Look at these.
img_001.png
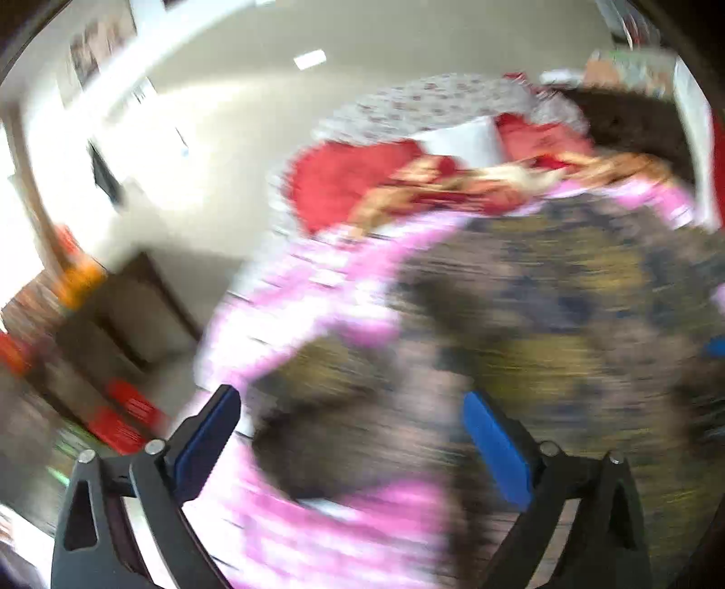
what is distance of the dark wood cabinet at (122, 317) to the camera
60.8 in

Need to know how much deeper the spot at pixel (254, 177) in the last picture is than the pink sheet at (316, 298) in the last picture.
32.2 in

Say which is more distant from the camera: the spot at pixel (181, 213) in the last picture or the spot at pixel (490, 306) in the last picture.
the spot at pixel (181, 213) in the last picture

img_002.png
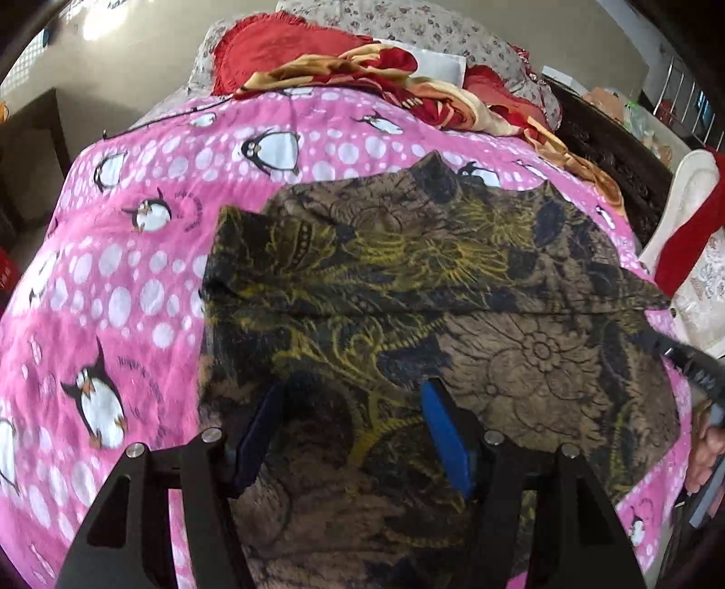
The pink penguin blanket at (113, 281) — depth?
5.0 in

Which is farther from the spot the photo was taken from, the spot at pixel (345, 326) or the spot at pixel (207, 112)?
the spot at pixel (207, 112)

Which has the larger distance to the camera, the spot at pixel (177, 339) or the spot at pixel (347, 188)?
the spot at pixel (347, 188)

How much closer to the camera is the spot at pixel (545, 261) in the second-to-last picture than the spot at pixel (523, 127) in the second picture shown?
4.4 in

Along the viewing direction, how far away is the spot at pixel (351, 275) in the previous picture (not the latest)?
13.9 in

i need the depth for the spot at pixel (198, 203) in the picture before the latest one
47.9 in

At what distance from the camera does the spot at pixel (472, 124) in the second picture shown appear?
11.1 in

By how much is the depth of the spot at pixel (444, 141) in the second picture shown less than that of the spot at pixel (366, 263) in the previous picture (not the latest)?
4.8 in

